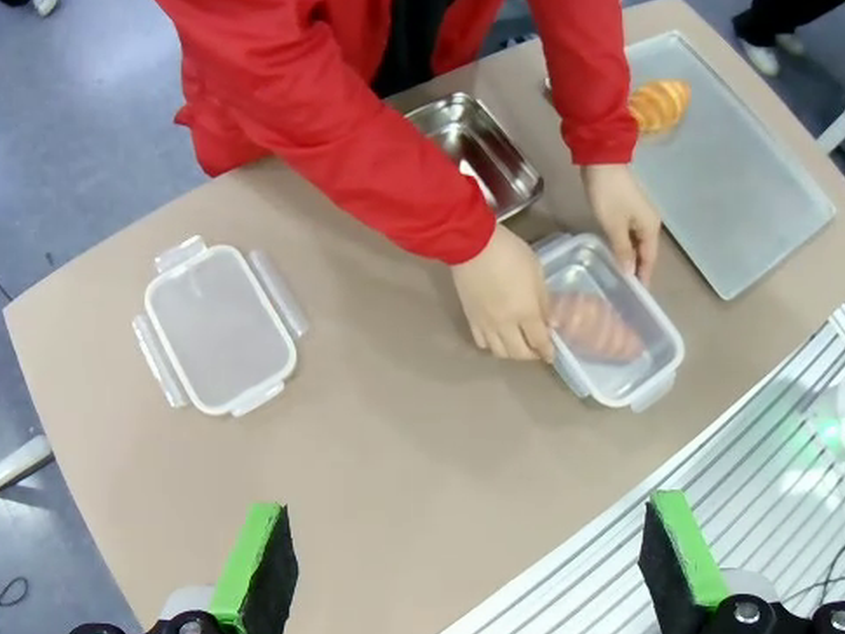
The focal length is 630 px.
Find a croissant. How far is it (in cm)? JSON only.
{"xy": [591, 328], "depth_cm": 71.7}
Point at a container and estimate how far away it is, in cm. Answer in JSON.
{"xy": [455, 121], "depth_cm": 80.9}
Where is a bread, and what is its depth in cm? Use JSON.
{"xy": [661, 101], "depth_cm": 83.7}
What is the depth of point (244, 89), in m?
0.49
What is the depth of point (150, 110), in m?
1.74
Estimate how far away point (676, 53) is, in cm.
94.3
